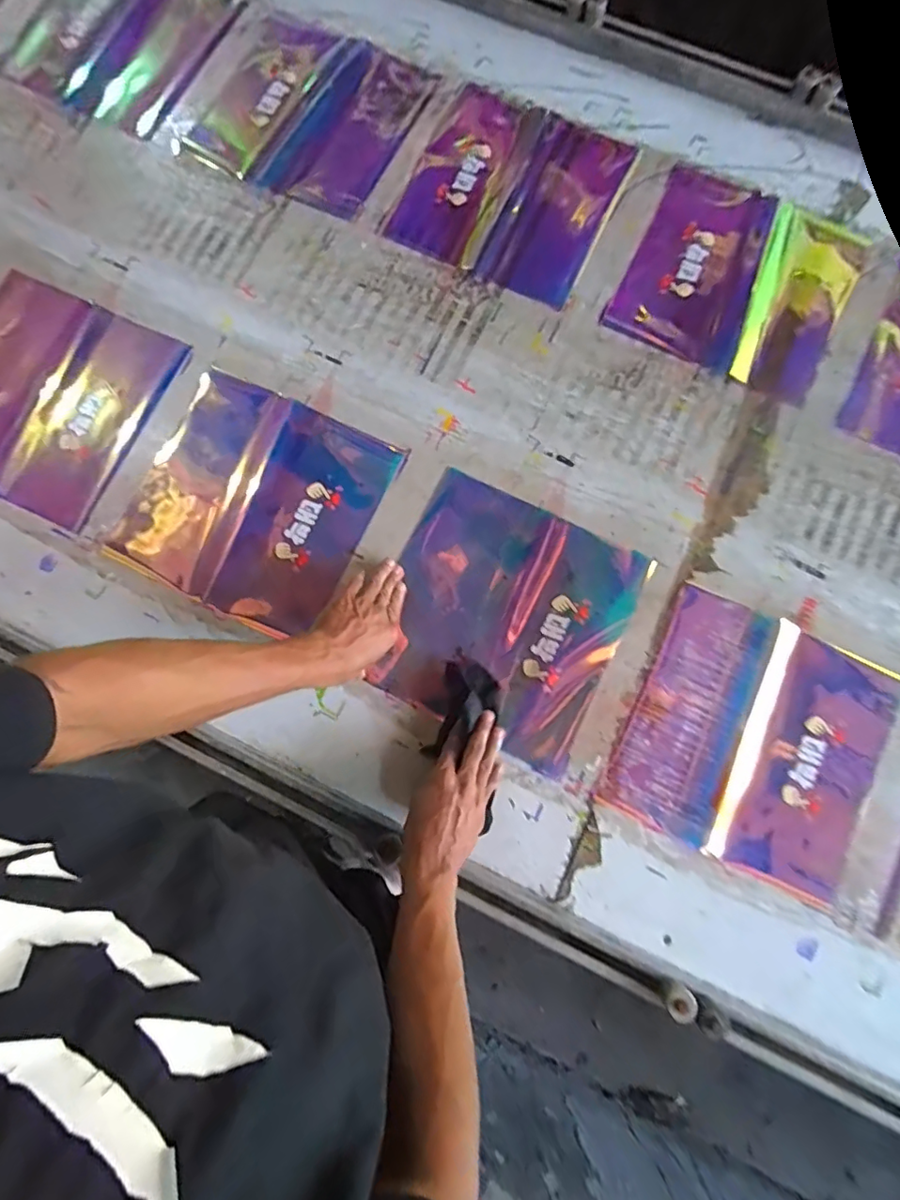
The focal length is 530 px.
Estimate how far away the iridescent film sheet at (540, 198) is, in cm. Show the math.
Endpoints: (422, 152), (599, 230)
Physical size: about 28.6 cm
Size in pixels = sqrt((599 - 422)^2 + (230 - 152)^2) = 193 px
Depth = focal length * physical size / size in pixels = 530 * 28.6 / 193 = 78.5 cm
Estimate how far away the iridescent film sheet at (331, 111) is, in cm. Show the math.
Endpoints: (222, 87), (385, 168)
Physical size: about 27.8 cm
Size in pixels = sqrt((385 - 222)^2 + (168 - 87)^2) = 182 px
Depth = focal length * physical size / size in pixels = 530 * 27.8 / 182 = 81.0 cm
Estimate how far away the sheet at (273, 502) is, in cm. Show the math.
Endpoints: (312, 408), (205, 607)
Physical size: about 30.2 cm
Size in pixels = sqrt((312 - 205)^2 + (607 - 408)^2) = 226 px
Depth = focal length * physical size / size in pixels = 530 * 30.2 / 226 = 70.8 cm
